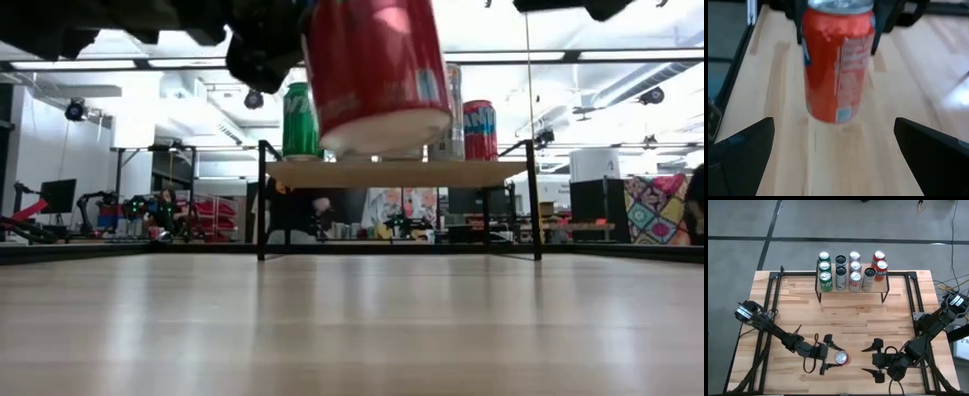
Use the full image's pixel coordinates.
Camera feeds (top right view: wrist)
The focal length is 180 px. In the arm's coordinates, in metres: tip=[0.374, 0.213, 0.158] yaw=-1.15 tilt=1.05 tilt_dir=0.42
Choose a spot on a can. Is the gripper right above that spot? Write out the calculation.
Can: at (838, 65)
Where the gripper would land: (828, 188)
Gap right in the image ≈ 0.003 m
Gap up in the image ≈ 0.060 m
Image right, in the arm's axes = (cos(yaw), sin(yaw)) = (cos(-1.15), sin(-1.15)) = (0.408, -0.913)
Image up, in the arm's axes = (-sin(yaw), cos(yaw)) = (0.913, 0.408)
Move = gap right × image right + gap up × image up = 0.003 × (0.408, -0.913) + 0.060 × (0.913, 0.408) = (0.056, 0.022) m
Target = tip + move = (0.374, 0.213) + (0.056, 0.022) = (0.430, 0.235) m
Distance to move = √(0.056² + 0.022²) = 0.060 m
Lined up (within 0.02 m)? 0.060 ≥ 0.02, so no
